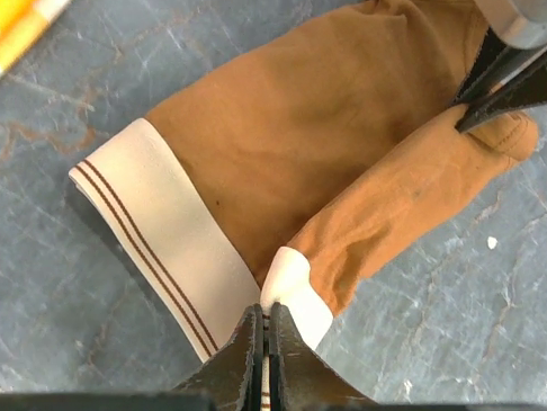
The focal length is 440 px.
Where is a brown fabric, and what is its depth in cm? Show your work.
Pixel: (301, 118)
Edges: (292, 32), (425, 231)
Size in the image = √((425 − 292)² + (231 − 32)²) = 239 px
Actual size ≈ 11.2 cm
Distance from the camera = focal length × actual size ÷ size in the image = 440 × 11.2 ÷ 239 = 20.6 cm
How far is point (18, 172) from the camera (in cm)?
16.3
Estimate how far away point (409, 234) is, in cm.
20.1
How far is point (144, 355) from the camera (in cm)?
17.1
